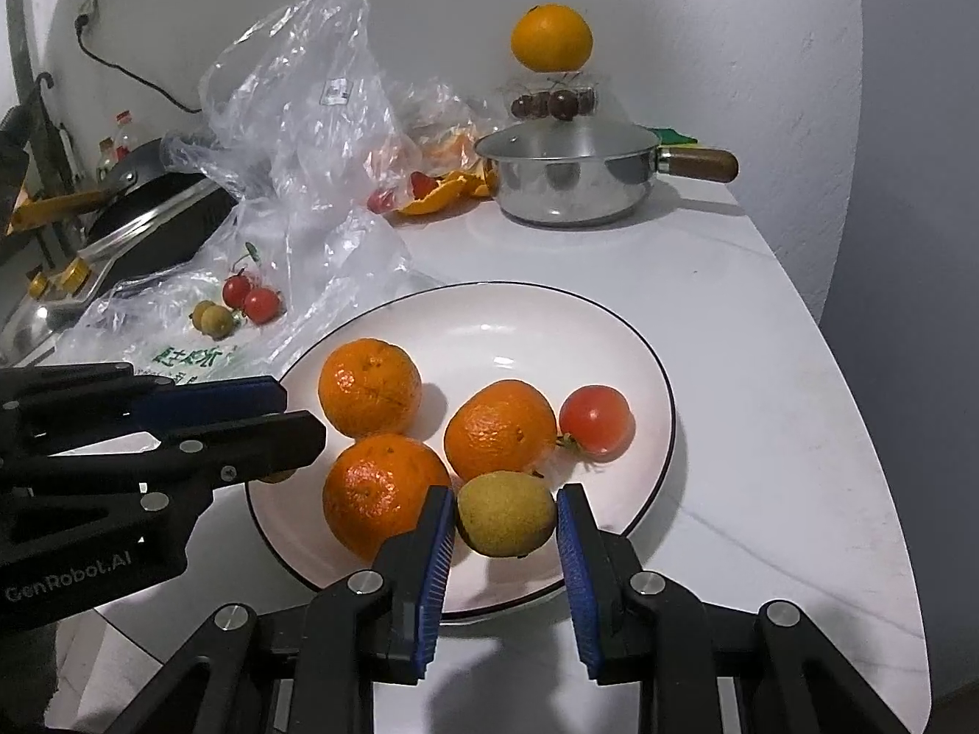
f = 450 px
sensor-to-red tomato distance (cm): 16.6
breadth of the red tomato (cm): 3.1
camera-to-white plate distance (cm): 23.6
